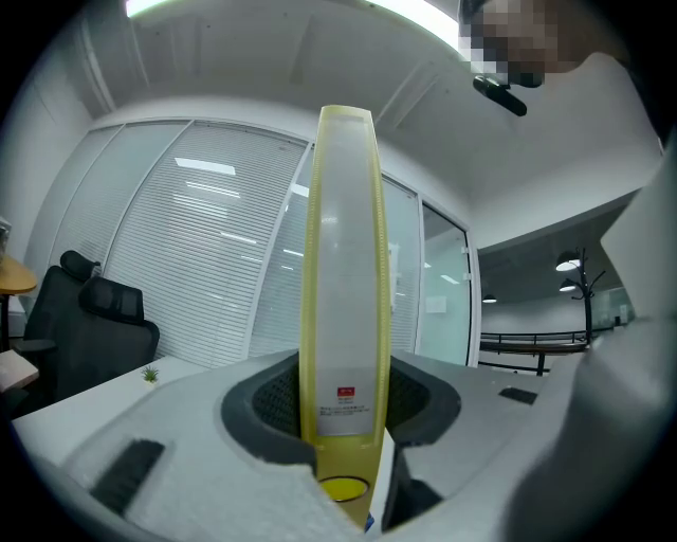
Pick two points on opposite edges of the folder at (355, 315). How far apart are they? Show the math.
Real span ≈ 3.9 cm
Edges: (302, 315), (390, 315)
Span in pixels = 390 - 302 = 88 px
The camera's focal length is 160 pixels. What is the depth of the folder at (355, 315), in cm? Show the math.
Distance from the camera = focal length × real span / span in pixels = 160 × 3.9 / 88 = 7.1 cm
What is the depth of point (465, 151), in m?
1.721
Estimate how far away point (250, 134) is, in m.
0.921
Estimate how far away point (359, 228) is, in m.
0.074
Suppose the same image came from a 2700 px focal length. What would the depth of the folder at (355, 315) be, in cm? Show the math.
Distance from the camera = focal length × real span / span in pixels = 2700 × 3.9 / 88 = 119.7 cm
